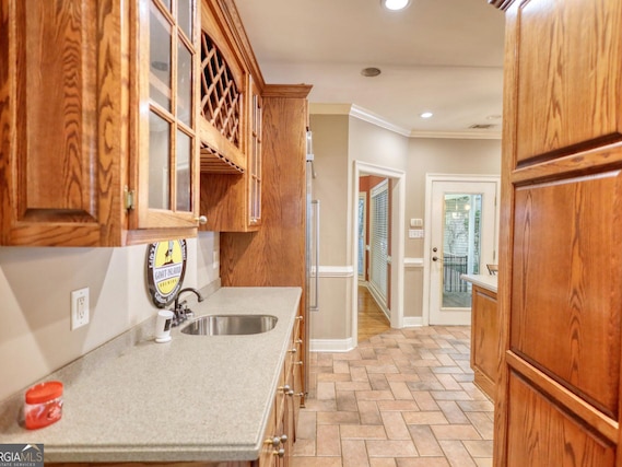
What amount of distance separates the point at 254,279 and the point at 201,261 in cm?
51

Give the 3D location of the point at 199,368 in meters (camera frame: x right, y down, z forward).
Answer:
(-0.40, 0.48, 1.23)

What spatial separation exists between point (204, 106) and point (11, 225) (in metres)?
0.96

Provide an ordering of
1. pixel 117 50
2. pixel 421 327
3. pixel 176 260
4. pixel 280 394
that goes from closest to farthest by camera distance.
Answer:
1. pixel 117 50
2. pixel 280 394
3. pixel 176 260
4. pixel 421 327

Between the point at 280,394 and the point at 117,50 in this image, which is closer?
the point at 117,50

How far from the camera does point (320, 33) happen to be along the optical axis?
231 centimetres

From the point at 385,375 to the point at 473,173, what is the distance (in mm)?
3110

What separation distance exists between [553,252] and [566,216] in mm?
119

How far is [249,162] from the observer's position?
2208 mm

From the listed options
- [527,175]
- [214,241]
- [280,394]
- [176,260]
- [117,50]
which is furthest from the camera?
[214,241]

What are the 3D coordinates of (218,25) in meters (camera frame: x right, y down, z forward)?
(-0.43, -0.96, 1.59)

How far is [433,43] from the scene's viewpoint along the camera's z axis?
2.38 meters

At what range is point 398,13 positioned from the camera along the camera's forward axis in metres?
2.06

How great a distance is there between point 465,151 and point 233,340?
14.4ft

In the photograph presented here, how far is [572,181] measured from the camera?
3.04 feet

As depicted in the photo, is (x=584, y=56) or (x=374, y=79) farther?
(x=374, y=79)

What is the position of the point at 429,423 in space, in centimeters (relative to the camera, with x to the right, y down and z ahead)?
(86, 139, 244)

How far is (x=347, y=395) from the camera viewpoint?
285 centimetres

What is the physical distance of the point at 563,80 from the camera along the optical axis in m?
0.95

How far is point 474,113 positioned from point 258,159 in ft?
9.17

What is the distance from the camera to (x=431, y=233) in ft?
15.4

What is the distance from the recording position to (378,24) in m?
2.18

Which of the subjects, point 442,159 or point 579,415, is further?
point 442,159
